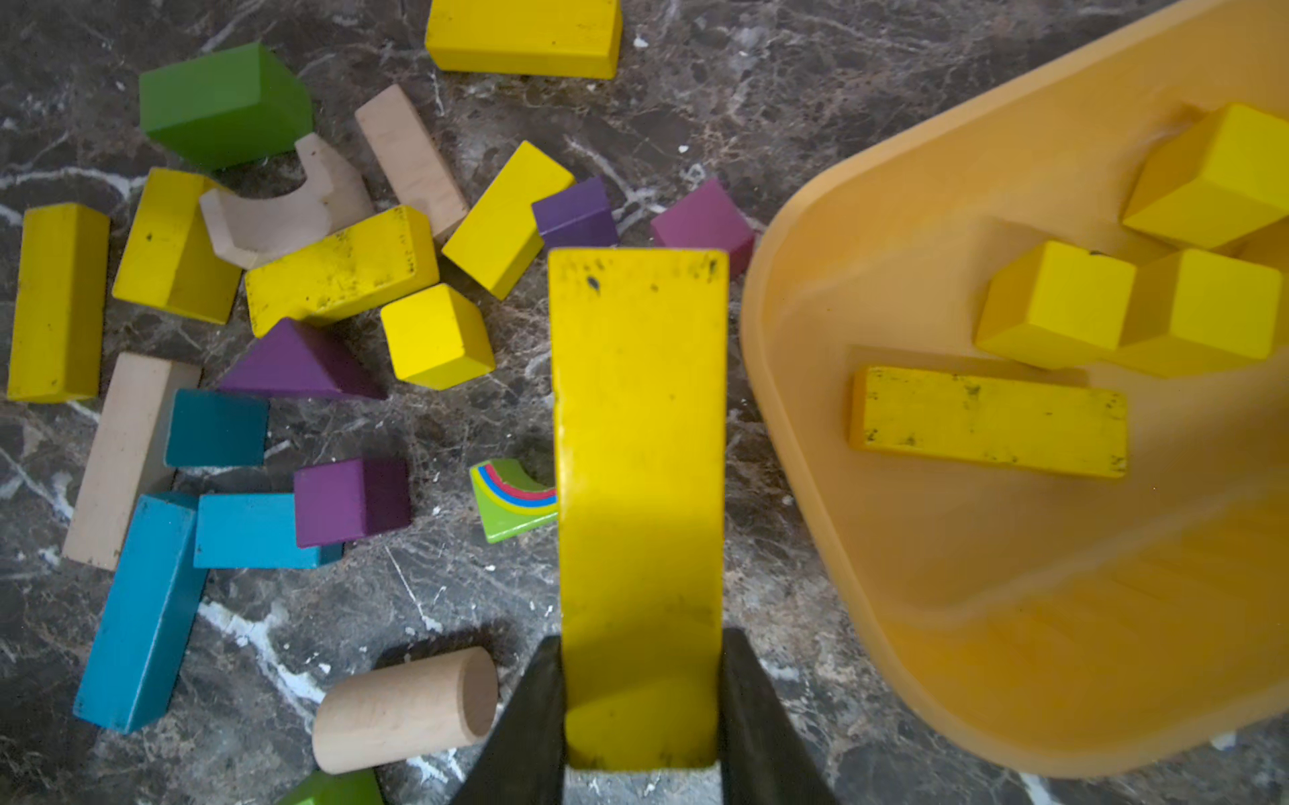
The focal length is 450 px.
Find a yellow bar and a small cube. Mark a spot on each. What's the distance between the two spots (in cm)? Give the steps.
Yellow bar: at (638, 303), depth ≈ 7.3 cm
Small cube: at (1058, 297), depth ≈ 15.6 cm
Difference in the image plane ≈ 14.6 cm
Depth difference = 15.6 - 7.3 = 8.3 cm
Total distance = √(difference in the image plane² + depth difference²) = √(14.6² + 8.3²) = 16.8 cm
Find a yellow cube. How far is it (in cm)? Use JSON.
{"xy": [440, 350], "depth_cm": 17.9}
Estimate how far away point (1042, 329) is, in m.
0.156
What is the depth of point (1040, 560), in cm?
17.2
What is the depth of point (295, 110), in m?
0.221
